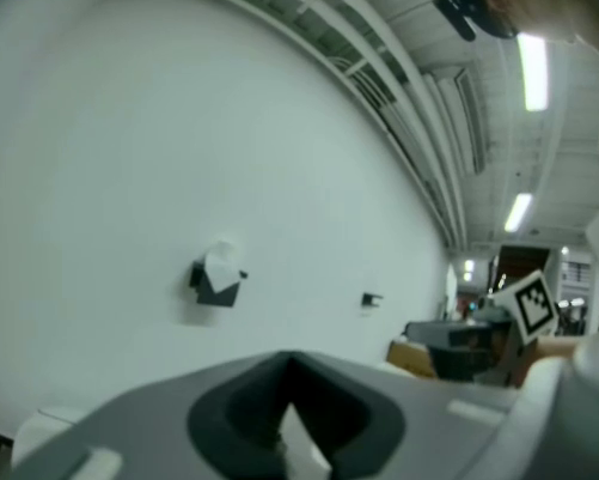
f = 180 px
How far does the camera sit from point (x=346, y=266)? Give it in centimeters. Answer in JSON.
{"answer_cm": 111.3}

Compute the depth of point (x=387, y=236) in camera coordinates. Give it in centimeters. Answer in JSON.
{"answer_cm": 151.3}

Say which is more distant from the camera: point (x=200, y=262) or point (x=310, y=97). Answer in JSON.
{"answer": "point (x=310, y=97)"}

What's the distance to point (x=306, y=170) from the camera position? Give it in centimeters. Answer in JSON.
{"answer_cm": 91.7}

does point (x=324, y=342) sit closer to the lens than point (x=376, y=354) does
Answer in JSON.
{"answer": true}

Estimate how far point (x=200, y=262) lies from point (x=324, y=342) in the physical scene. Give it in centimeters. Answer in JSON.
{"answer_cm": 86.0}

